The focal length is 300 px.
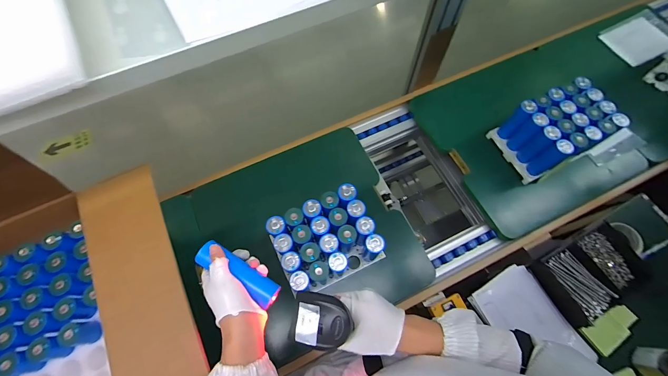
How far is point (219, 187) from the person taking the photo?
2.942ft

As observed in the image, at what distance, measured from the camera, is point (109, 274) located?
20.23 inches

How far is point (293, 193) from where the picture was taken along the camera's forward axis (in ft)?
3.191

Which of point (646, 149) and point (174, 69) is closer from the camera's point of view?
point (174, 69)

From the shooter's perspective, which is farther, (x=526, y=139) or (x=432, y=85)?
(x=432, y=85)

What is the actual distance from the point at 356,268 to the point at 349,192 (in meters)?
0.196

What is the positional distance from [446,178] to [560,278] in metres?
0.405

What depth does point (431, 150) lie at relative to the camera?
99.4cm

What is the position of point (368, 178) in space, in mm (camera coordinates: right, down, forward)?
(102, -27, 873)

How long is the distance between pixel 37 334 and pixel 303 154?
70.7 cm

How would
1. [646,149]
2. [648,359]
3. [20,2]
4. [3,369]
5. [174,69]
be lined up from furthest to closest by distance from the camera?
[646,149] > [648,359] > [3,369] > [20,2] > [174,69]

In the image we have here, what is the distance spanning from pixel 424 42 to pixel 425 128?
0.256 m

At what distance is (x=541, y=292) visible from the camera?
0.728 meters

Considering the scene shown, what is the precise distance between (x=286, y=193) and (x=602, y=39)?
1213 millimetres

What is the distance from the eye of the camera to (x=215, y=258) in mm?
419

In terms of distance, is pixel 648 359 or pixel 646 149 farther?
pixel 646 149

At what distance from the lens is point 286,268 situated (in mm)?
593

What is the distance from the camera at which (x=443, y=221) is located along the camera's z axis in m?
1.330

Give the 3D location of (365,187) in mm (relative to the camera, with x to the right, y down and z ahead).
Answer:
(93, -1, 875)

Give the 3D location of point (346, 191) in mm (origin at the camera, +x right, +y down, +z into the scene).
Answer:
(27, 8, 656)

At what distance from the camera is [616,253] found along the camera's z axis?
728mm

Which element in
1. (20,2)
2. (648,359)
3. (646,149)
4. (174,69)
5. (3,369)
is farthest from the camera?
(646,149)

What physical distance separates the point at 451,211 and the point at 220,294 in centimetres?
110.8
